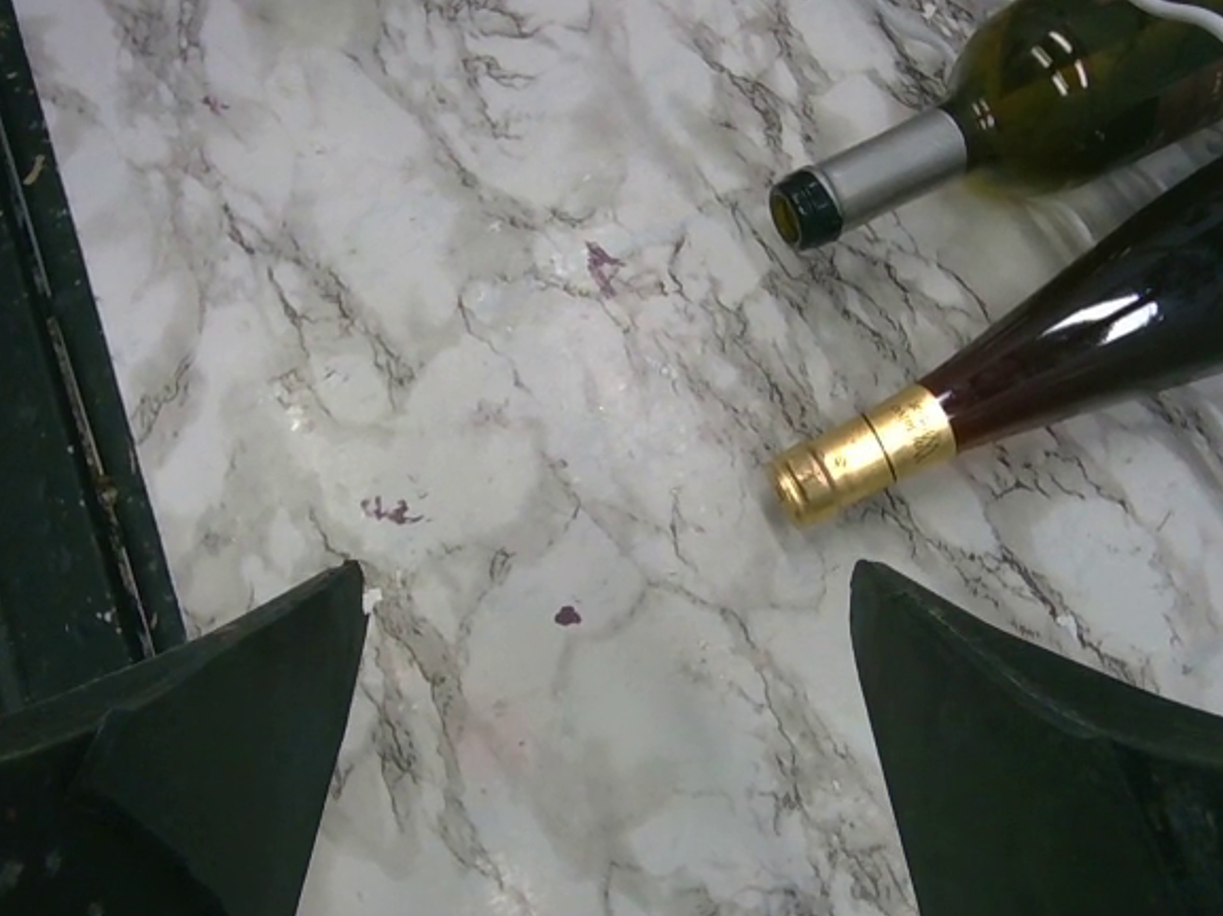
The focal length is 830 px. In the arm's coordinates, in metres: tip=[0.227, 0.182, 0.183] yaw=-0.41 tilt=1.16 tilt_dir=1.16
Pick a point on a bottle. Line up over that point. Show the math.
Bottle: pixel (1075, 83)
Going straight down, the gripper lands at: (631, 659)
Error right in the picture ≈ 0.163 m
Error up in the picture ≈ 0.191 m
Picture right, in the arm's axes = (cos(yaw), sin(yaw)) = (cos(-0.41), sin(-0.41)) = (0.917, -0.399)
Picture up, in the arm's axes = (-sin(yaw), cos(yaw)) = (0.399, 0.917)
Move = error right * picture right + error up * picture up = 0.163 * (0.917, -0.399) + 0.191 * (0.399, 0.917) = (0.226, 0.110) m
Goal = tip + move = (0.227, 0.182) + (0.226, 0.110) = (0.453, 0.292) m
Distance to move = sqrt(0.226^2 + 0.110^2) = 0.251 m
Lined up before the move (within 0.02 m)? 0.251 >= 0.02, so no
